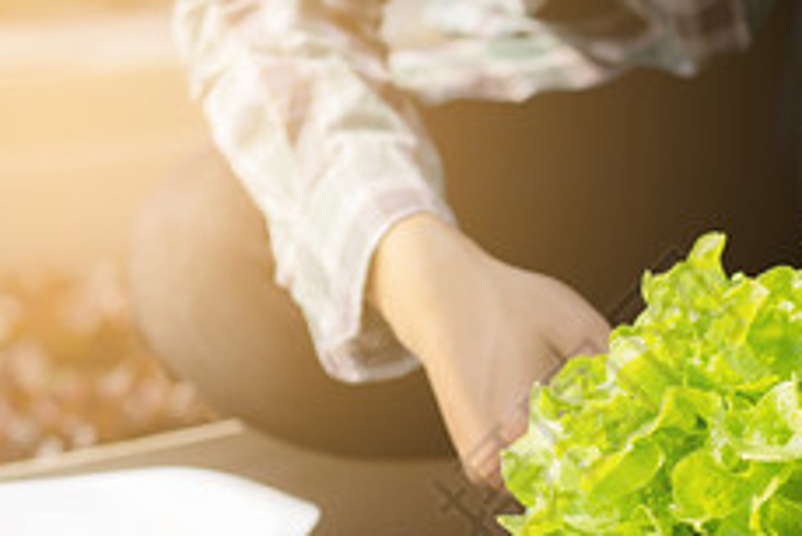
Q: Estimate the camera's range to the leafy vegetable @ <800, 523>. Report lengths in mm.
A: Close to 1079mm.
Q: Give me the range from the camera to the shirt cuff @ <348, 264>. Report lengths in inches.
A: It's 54.8in away.
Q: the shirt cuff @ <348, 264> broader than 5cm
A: yes
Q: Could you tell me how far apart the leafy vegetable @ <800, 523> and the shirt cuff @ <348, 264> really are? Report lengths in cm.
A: 38.4cm
